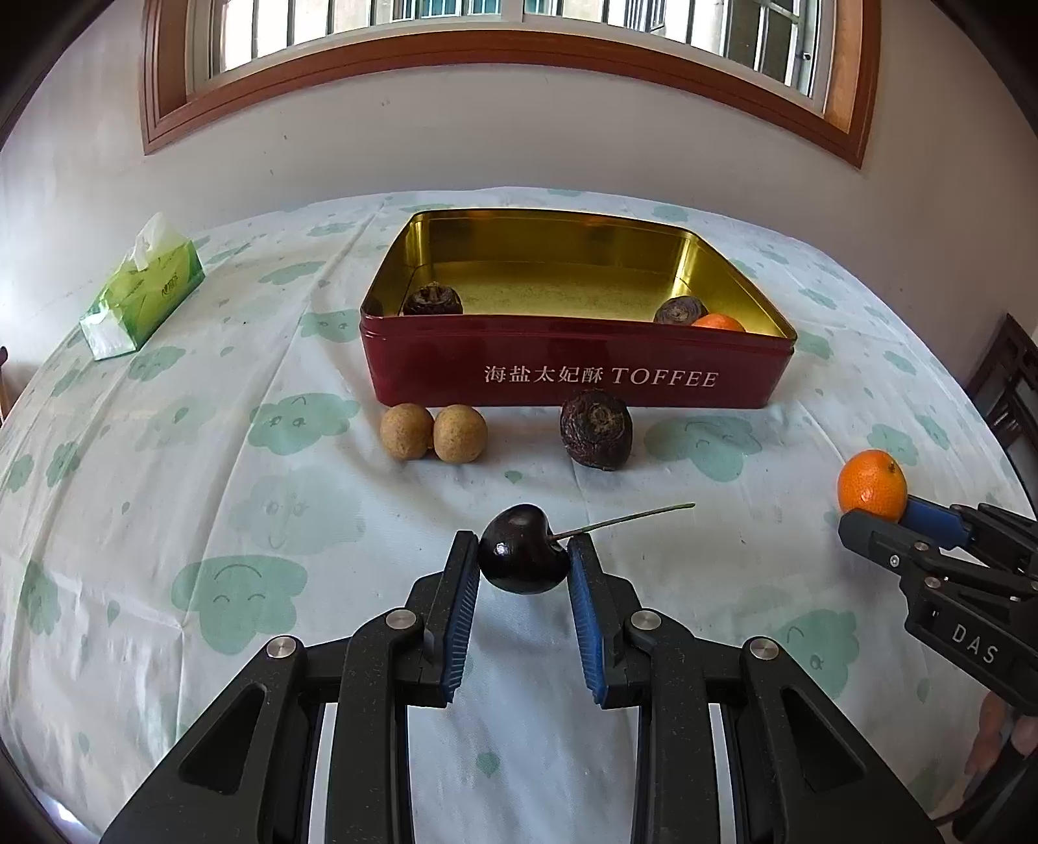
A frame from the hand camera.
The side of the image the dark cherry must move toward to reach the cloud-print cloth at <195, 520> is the left.
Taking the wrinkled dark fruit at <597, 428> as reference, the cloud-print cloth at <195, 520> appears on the left side in the photo.
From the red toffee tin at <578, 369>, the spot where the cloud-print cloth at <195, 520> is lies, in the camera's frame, 18.2 centimeters to the left, 7.1 centimeters down and 4.7 centimeters back.
